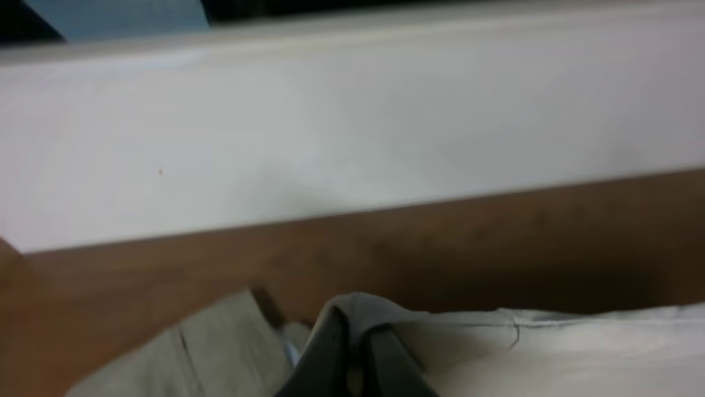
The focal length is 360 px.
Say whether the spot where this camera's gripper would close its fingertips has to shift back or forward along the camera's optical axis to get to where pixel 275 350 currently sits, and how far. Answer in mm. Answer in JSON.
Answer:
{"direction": "forward", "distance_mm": 381}

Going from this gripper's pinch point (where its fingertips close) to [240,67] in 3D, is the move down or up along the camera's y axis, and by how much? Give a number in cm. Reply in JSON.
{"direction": "up", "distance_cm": 22.3}

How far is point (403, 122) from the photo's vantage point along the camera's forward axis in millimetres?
617

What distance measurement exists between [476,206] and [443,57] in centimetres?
34.0

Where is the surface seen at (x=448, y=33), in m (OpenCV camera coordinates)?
(0.135, -0.239, 0.514)

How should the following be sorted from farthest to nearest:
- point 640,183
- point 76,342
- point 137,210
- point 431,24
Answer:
1. point 640,183
2. point 137,210
3. point 76,342
4. point 431,24

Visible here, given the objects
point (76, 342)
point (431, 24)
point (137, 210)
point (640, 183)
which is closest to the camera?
point (431, 24)

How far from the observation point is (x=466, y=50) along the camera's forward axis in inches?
21.10

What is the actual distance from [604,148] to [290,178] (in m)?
0.634

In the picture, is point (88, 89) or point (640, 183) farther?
point (640, 183)

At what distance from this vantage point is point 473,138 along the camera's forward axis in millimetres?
660

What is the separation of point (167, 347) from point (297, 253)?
0.282 metres

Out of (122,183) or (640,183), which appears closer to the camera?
(122,183)

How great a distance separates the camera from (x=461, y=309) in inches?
23.79

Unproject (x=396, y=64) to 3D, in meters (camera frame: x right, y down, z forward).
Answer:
(0.061, -0.202, 0.539)

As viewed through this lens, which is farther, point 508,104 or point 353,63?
point 508,104

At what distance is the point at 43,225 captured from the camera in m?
0.688

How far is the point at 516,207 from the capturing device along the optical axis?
751 mm

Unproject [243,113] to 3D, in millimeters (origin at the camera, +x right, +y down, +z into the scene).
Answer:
(-177, -136, 567)

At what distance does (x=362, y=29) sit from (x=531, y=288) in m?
0.509

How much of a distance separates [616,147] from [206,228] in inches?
33.96

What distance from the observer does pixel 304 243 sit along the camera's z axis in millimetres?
717

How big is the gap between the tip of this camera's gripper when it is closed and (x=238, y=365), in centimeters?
42.5

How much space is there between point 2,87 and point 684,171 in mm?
1277

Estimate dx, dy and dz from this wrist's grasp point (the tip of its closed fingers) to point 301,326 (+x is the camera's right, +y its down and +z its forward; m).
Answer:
(-0.082, 0.162, 0.452)

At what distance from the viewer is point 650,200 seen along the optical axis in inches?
29.39

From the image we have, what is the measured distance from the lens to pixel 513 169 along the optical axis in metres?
0.732
